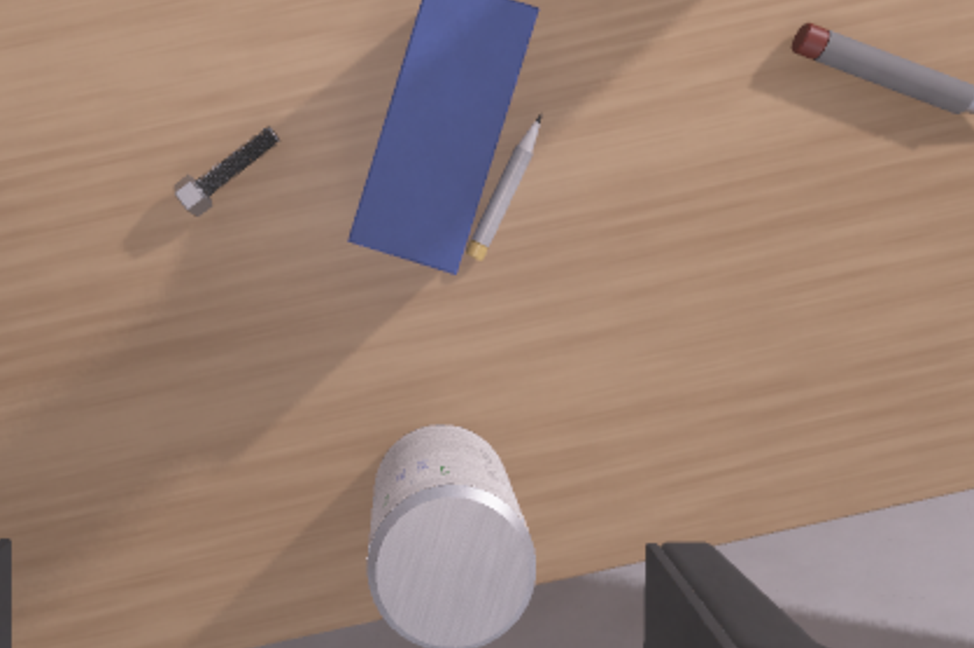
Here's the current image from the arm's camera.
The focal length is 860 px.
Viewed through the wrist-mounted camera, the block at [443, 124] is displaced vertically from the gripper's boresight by 9.9 centimetres up.
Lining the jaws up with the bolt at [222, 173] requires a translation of 8.6 centimetres left and 7.8 centimetres up.
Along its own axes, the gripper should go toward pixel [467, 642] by 3.8 centimetres right and 12.8 centimetres down.
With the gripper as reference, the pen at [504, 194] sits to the right.
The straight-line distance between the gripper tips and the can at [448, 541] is 25.7 centimetres.
